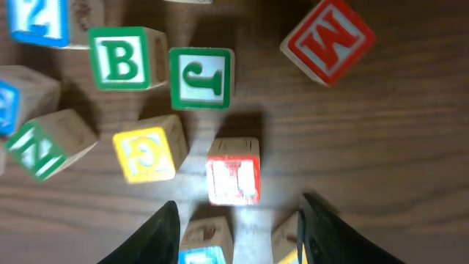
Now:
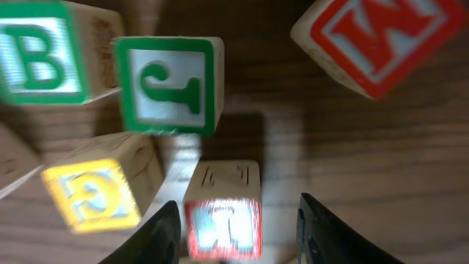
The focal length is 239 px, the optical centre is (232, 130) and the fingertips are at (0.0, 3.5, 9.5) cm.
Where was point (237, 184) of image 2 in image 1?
[243, 149]
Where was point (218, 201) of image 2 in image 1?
[229, 159]
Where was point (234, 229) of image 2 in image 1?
[241, 180]
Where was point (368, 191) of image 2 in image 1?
[338, 162]
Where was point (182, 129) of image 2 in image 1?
[208, 106]
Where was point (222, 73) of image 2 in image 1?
[233, 72]
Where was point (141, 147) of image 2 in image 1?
[176, 125]
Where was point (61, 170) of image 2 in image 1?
[124, 135]
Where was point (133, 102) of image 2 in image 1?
[178, 87]
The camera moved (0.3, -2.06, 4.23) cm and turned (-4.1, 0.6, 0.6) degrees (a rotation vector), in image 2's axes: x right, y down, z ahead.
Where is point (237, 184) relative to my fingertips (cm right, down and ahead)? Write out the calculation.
Same point in image 1: (243, 149)
Lens distortion: small
With the camera's turn undone = (243, 149) rotated by (4.1, -0.6, -0.6) degrees = (241, 132)
Disparity in y = 132 − 184 = -52 px
Pixels from centre = 132 − 130 = 2 px
Depth = (focal length × move down − pixels from centre × move ahead) ÷ disparity = (239 × (-2.06) − 2 × 4.23) ÷ (-52) = (-492.34 − 8.46) ÷ (-52) = -500.8 ÷ (-52) = 9.6 cm
Right of the camera = (x − centre x) × depth ÷ focal length = (237 − 232) × 9.6 ÷ 239 = 0.2 cm
Down from the camera = (y − centre y) × depth ÷ focal length = (184 − 130) × 9.6 ÷ 239 = 2.2 cm
Offset = (right, down, depth) − fingertips = (0.2, 2.2, 9.6) − (0.0, 3.5, 9.5) = (0.2, -1.3, 0.1) cm
Would the fingertips close on that exact spot? maybe
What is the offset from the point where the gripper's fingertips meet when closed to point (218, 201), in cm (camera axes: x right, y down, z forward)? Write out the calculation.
Same point in image 1: (229, 159)
Lens distortion: small
With the camera's turn undone = (229, 159) rotated by (4.1, -0.6, -0.6) degrees = (227, 142)
Disparity in y = 142 − 201 = -59 px
Pixels from centre = 142 − 130 = 12 px
Depth = (focal length × move down − pixels from centre × move ahead) ÷ disparity = (239 × (-2.06) − 12 × 4.23) ÷ (-59) = (-492.34 − 50.76) ÷ (-59) = -543.1 ÷ (-59) = 9.2 cm
Right of the camera = (x − centre x) × depth ÷ focal length = (218 − 232) × 9.2 ÷ 239 = -0.5 cm
Down from the camera = (y − centre y) × depth ÷ focal length = (201 − 130) × 9.2 ÷ 239 = 2.7 cm
Offset = (right, down, depth) − fingertips = (-0.5, 2.7, 9.2) − (0.0, 3.5, 9.5) = (-0.5, -0.8, -0.3) cm
Would the fingertips close on that exact spot? yes
